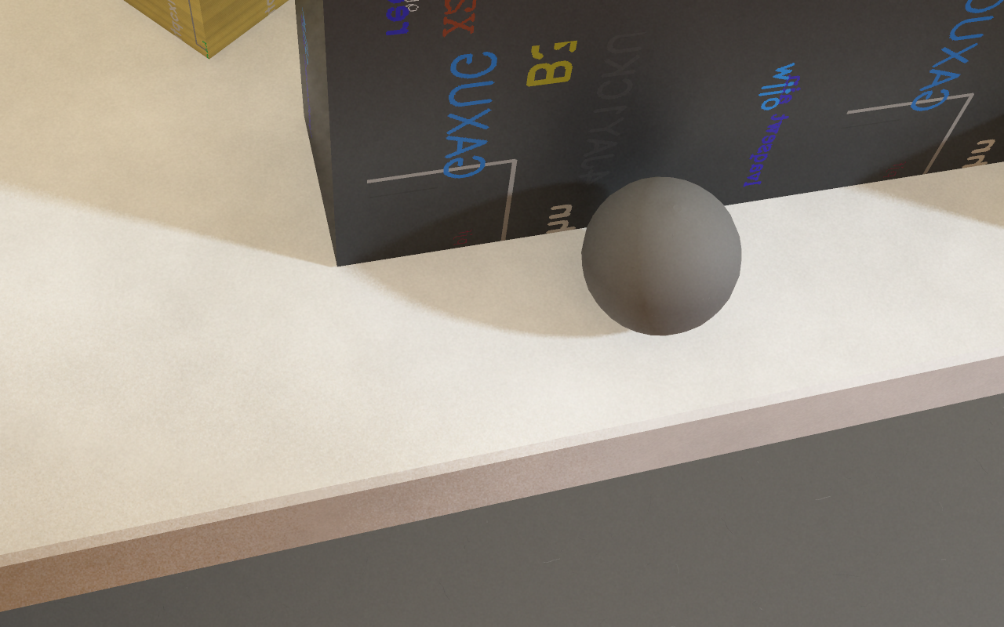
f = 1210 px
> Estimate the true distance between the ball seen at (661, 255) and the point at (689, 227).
0.009 m.
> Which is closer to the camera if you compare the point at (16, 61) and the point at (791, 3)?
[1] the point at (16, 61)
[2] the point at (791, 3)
2
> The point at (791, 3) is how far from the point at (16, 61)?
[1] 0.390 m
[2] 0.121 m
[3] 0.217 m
3
